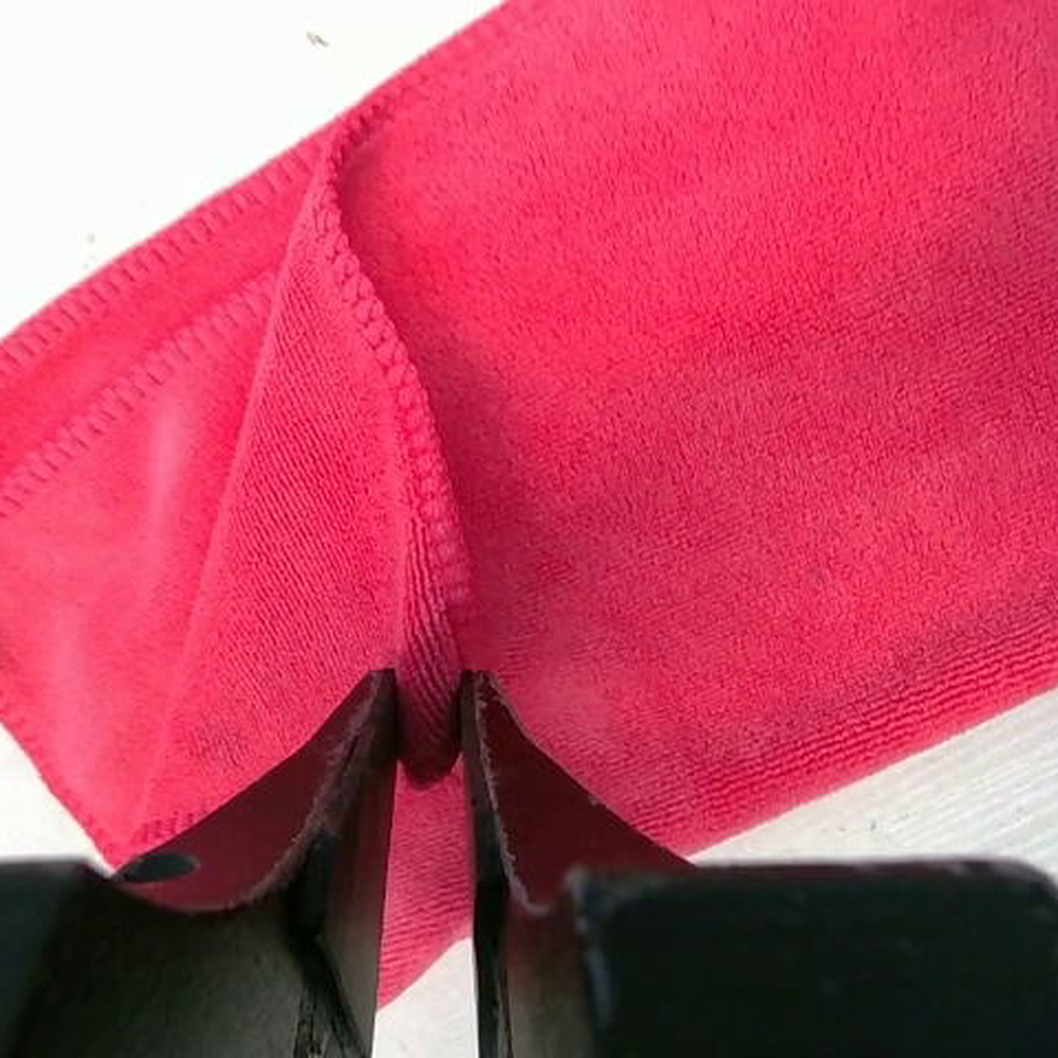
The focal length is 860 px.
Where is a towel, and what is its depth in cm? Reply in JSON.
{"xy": [688, 364], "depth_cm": 14.9}
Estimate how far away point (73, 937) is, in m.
0.03
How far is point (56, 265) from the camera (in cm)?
17.0
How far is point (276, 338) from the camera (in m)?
0.15
